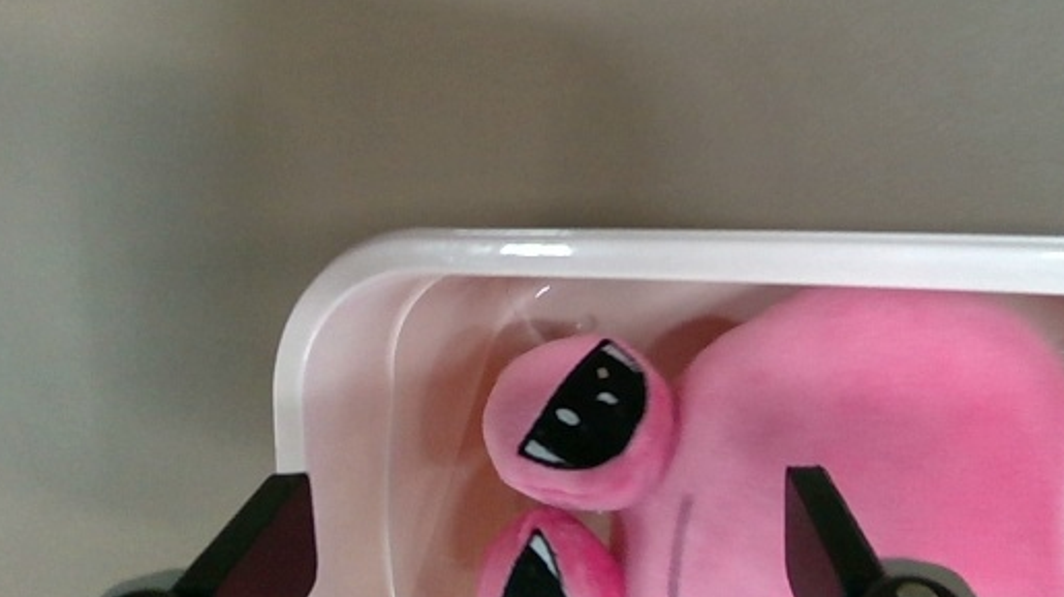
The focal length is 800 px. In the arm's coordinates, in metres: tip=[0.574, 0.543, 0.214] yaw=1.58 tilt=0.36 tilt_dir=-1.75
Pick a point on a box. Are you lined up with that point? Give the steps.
Box: at (399, 339)
Going straight down, the gripper lands at: (724, 313)
Error right in the image ≈ -0.111 m
Error up in the image ≈ -0.002 m
Image right, in the arm's axes = (cos(yaw), sin(yaw)) = (cos(1.58), sin(1.58)) = (-0.009, 1.000)
Image up, in the arm's axes = (-sin(yaw), cos(yaw)) = (-1.000, -0.009)
Move = error right × image right + error up × image up = -0.111 × (-0.009, 1.000) + (-0.002) × (-1.000, -0.009) = (0.003, -0.111) m
New position = tip + move = (0.574, 0.543) + (0.003, -0.111) = (0.577, 0.432) m
Length of the move = √(0.003² + (-0.111)²) = 0.111 m
Lined up (within 0.02 m)? 0.111 ≥ 0.02, so no
